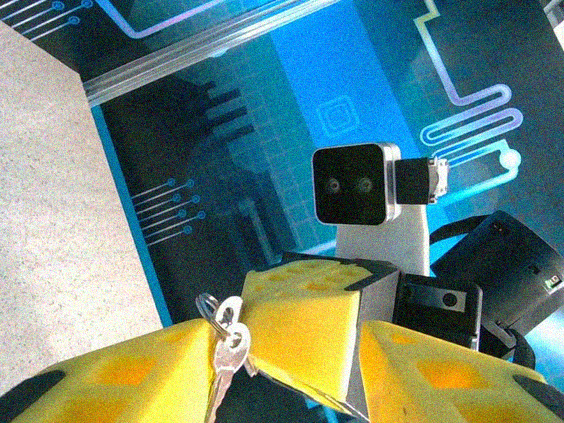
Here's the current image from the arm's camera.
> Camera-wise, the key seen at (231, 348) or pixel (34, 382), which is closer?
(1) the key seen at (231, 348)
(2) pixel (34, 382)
2
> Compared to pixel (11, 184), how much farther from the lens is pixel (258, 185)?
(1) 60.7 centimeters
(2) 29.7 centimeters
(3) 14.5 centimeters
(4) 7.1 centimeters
2
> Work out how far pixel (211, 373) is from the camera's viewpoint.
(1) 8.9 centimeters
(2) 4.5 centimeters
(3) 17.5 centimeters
1
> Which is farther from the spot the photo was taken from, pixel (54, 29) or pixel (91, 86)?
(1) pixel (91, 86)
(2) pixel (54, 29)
1
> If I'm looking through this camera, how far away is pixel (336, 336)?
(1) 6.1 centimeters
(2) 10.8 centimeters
2
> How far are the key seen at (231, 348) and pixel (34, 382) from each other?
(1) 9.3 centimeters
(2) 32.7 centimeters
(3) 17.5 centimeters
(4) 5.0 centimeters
4
